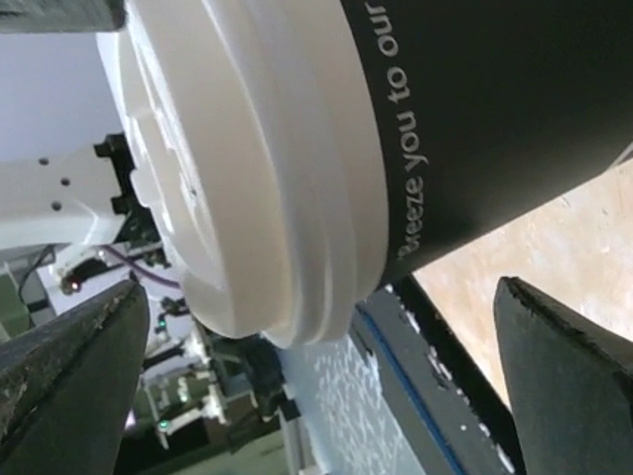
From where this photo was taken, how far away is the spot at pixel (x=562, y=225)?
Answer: 8.4 in
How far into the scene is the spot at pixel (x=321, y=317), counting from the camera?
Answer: 4.2 in
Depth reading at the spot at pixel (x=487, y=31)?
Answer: 4.0 in
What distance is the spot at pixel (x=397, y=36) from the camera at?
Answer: 3.7 in
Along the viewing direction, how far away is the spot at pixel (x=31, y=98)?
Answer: 29.8 in
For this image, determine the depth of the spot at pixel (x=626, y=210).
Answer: 7.2 in
